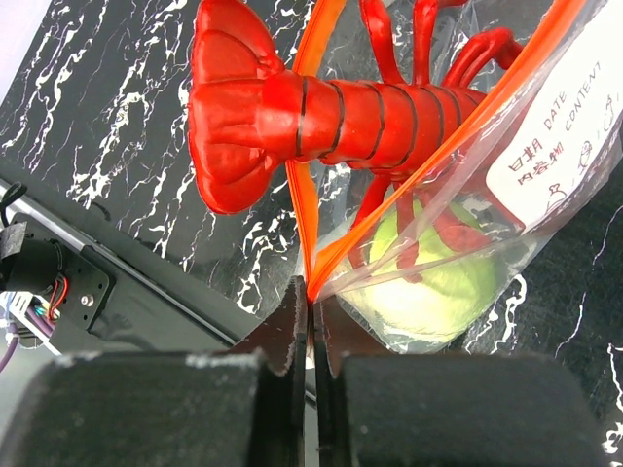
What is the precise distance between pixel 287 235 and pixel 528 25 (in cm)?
28.6

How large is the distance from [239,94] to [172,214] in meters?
0.316

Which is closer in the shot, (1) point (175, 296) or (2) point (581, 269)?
(2) point (581, 269)

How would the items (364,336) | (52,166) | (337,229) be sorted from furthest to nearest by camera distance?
(52,166) > (337,229) > (364,336)

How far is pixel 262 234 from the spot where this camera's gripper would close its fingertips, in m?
0.243

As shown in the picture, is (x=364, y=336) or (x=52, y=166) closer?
(x=364, y=336)

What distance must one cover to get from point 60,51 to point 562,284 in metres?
0.679

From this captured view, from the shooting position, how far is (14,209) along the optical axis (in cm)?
51.0

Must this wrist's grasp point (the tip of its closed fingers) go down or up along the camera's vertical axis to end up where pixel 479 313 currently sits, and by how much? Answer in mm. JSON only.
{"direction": "down", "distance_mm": 41}

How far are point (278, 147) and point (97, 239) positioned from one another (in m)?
0.401

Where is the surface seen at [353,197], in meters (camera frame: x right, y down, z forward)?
(0.036, -0.038, 0.359)

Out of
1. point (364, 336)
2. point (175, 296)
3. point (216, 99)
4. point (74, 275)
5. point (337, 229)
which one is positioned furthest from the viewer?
point (74, 275)

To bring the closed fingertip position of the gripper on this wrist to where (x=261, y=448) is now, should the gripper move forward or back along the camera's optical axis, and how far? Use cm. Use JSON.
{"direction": "back", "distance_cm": 10.8}

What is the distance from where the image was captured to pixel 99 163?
0.477 metres

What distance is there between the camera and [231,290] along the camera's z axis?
387 millimetres

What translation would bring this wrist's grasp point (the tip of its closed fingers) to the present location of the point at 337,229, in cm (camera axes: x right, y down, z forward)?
(2.2, -2.7, 21.1)

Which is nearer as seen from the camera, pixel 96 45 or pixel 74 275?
pixel 74 275

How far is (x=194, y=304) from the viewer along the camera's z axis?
0.401 metres

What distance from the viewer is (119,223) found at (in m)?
0.452

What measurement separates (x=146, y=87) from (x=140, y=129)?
0.185 ft

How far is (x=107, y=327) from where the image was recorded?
16.86 inches

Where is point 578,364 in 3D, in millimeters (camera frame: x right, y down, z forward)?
(196, 94, 281)

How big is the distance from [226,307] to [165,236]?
0.367 ft

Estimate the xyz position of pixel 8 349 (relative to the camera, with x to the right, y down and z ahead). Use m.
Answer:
(-0.384, 0.140, 0.471)

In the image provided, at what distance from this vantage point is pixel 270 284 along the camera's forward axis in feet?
1.226

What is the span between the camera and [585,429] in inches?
1.21

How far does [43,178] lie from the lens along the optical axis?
1.670 ft
